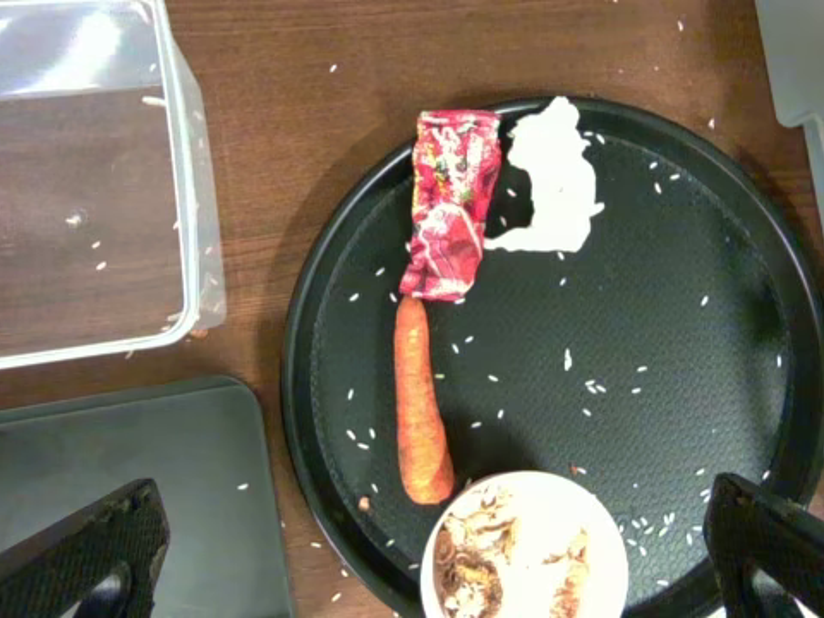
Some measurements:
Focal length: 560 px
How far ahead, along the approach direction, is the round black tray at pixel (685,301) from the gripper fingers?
27.7 cm more.
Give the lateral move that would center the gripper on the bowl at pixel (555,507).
Maybe 7.1 cm to the right.
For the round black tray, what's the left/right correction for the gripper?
Roughly 16.9 cm to the right for the round black tray.
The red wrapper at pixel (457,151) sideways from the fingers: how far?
For the red wrapper: 1.1 cm to the right.
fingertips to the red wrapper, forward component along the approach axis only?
Estimated 28.7 cm.
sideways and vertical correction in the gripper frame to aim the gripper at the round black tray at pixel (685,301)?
The sideways and vertical offset from the gripper's axis to the round black tray at pixel (685,301) is 16.9 cm to the right and 9.1 cm down.
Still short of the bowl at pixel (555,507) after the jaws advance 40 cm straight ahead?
no
